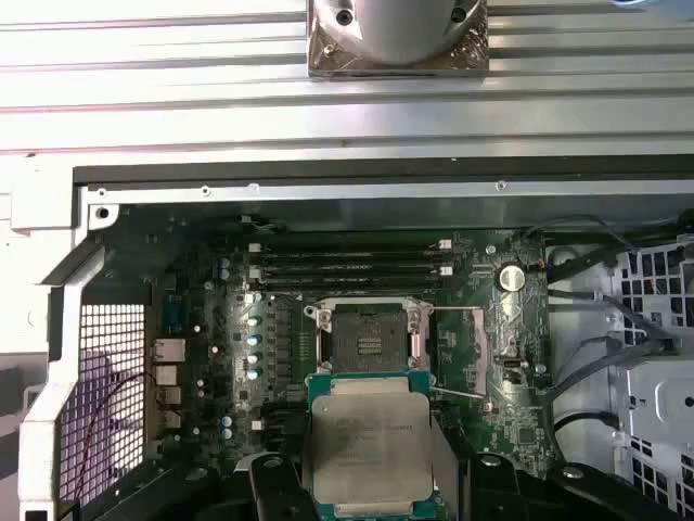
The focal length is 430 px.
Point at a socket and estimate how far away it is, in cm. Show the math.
Location: (369, 331)
Edge pixels: (332, 338), (406, 338)
Apparent span = 406 - 332 = 74 px
True span ≈ 5.8 cm
Distance from the camera = focal length · true span / apparent span = 430 · 5.8 / 74 = 33.7 cm
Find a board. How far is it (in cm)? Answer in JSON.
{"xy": [218, 272], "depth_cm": 34.7}
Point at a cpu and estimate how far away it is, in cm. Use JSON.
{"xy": [369, 440], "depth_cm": 15.6}
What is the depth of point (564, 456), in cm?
34.5
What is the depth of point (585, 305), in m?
0.354
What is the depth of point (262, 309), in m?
0.345
